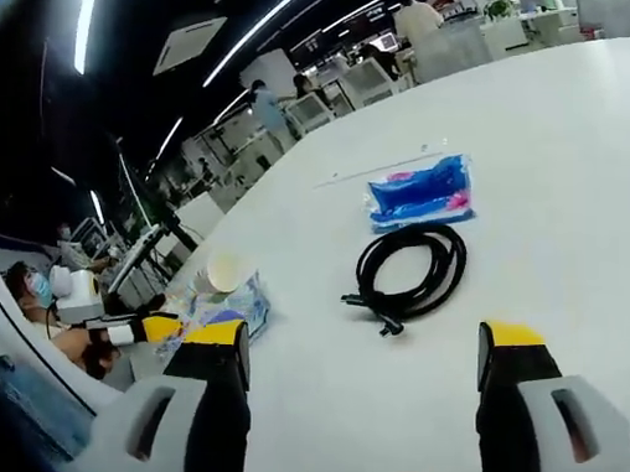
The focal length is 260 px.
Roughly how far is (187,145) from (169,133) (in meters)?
0.547

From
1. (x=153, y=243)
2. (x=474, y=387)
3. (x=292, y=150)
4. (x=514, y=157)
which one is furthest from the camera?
(x=292, y=150)

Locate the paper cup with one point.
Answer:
[223,271]

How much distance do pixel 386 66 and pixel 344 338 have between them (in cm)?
261.8

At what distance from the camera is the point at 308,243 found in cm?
39.4

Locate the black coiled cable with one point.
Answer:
(408, 270)

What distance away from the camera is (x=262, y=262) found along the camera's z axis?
1.449 ft

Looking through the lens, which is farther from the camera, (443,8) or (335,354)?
(443,8)

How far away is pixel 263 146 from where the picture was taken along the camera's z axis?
4464 millimetres

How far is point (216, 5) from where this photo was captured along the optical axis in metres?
2.232

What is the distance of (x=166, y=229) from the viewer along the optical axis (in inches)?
32.45

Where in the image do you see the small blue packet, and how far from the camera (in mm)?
(422, 192), 286 mm

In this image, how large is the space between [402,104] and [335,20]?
5.412m

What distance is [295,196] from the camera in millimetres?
588

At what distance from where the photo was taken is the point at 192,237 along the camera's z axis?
6.871 ft

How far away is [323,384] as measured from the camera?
199 mm

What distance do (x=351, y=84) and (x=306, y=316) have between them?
8.808ft

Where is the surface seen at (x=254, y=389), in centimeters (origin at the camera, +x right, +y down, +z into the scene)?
(-6.8, 16.1, 23.5)

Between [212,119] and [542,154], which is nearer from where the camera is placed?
[542,154]

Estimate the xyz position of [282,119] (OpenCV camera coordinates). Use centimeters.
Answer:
(-51.8, -165.6, 350.6)
